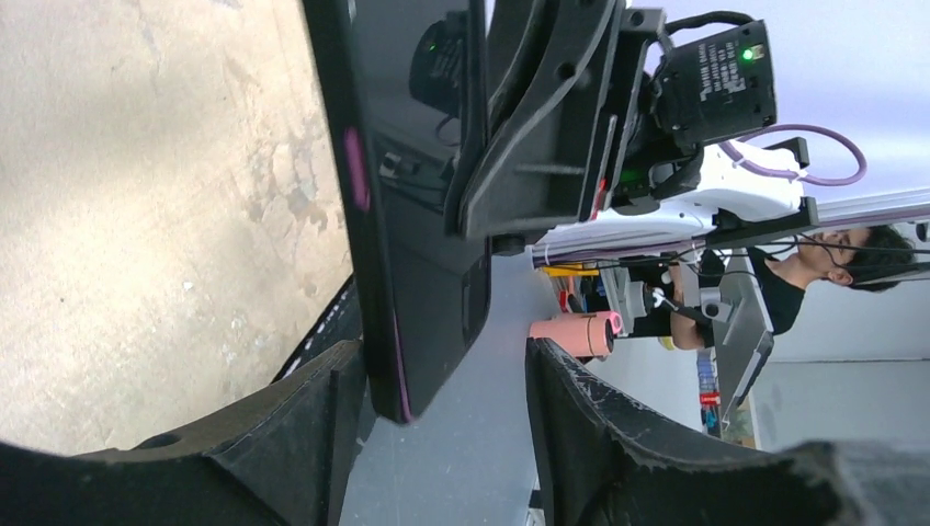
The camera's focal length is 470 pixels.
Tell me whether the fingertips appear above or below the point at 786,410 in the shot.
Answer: In the shot, the fingertips are above the point at 786,410.
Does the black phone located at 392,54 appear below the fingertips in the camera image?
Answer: No.
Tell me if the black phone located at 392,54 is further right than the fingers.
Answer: no
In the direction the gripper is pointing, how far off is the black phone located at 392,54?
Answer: That'd be 1.1 in.
